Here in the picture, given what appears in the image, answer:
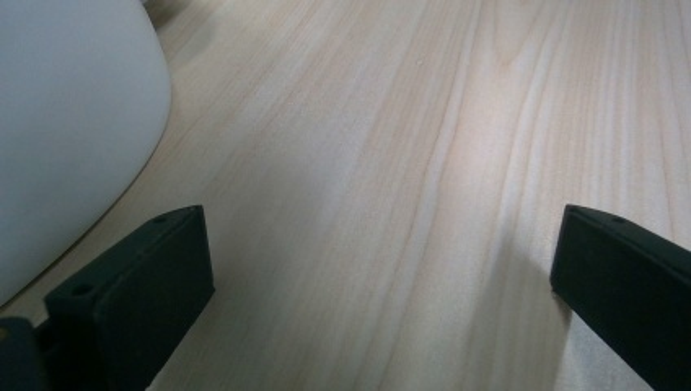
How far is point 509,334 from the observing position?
9.1 centimetres

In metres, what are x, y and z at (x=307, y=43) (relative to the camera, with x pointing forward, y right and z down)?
(0.139, -0.015, -0.060)

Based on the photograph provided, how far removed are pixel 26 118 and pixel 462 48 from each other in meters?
0.136

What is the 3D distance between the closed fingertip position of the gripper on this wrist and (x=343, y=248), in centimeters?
1.8

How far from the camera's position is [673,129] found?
0.122 meters

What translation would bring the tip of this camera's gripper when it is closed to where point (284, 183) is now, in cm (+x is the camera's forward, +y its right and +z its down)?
(-0.3, -2.9, -1.1)

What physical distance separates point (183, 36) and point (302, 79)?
0.176 ft

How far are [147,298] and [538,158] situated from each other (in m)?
0.116

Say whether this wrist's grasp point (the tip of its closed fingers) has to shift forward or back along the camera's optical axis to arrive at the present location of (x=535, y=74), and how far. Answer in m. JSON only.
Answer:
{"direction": "forward", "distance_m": 0.020}

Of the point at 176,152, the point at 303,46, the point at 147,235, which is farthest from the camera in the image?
the point at 303,46

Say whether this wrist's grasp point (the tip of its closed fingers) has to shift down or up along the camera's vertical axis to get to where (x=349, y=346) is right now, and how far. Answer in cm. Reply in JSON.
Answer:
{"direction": "down", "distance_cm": 3.1}

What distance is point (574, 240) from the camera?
75 mm

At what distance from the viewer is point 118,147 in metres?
0.098

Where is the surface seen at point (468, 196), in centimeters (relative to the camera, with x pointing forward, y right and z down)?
(10.9, 3.8, 0.0)

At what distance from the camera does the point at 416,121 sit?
0.122m

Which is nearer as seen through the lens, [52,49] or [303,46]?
[52,49]

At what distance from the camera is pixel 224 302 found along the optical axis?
9.4 centimetres

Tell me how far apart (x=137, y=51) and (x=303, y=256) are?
0.238ft

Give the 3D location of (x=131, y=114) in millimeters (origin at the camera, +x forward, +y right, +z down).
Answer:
(95, -58, -22)

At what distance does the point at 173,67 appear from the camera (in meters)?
0.133

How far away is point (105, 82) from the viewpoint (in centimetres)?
8.3

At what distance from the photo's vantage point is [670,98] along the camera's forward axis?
129 millimetres

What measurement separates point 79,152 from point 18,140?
0.013 m

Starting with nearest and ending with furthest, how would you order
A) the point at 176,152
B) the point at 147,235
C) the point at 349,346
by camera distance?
the point at 147,235
the point at 349,346
the point at 176,152

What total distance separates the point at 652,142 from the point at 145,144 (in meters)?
0.166

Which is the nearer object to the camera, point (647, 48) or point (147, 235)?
point (147, 235)

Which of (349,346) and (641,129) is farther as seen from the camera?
(641,129)
